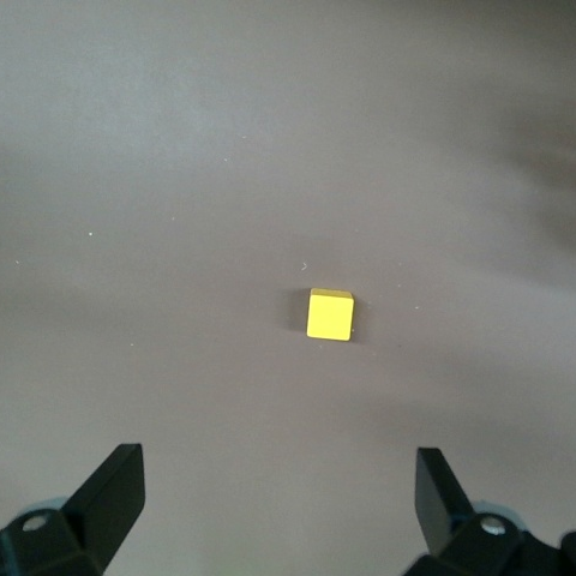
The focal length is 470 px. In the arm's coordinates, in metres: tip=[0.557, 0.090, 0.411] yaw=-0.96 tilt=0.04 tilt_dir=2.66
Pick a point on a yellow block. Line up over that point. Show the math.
Yellow block: pixel (331, 306)
Spot straight below the gripper: (314, 298)
Offset right in the picture ≈ 0.020 m
Offset up in the picture ≈ -0.009 m
Picture right, in the arm's axes = (cos(yaw), sin(yaw)) = (cos(-0.96), sin(-0.96)) = (0.574, -0.819)
Picture up, in the arm's axes = (-sin(yaw), cos(yaw)) = (0.819, 0.574)
Move = offset right × picture right + offset up × picture up = 0.020 × (0.574, -0.819) + (-0.009) × (0.819, 0.574) = (0.004, -0.022) m
Goal = tip + move = (0.557, 0.090) + (0.004, -0.022) = (0.561, 0.068) m
Length of the move = √(0.004² + (-0.022)²) = 0.022 m
Lined up before the move (within 0.02 m)? 0.022 ≥ 0.02, so no
